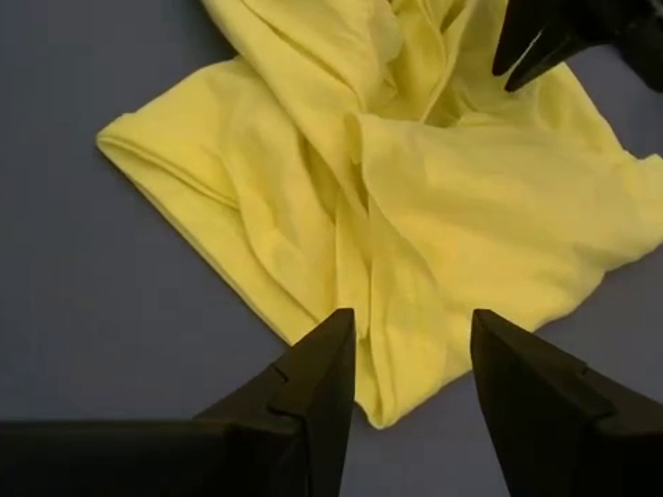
in-plane offset from the gripper axis to the yellow cloth at pixel (397, 192) - 0.2 inches left and 0.3 inches up
the yellow cloth at pixel (397, 192) z-depth - 8.7 inches
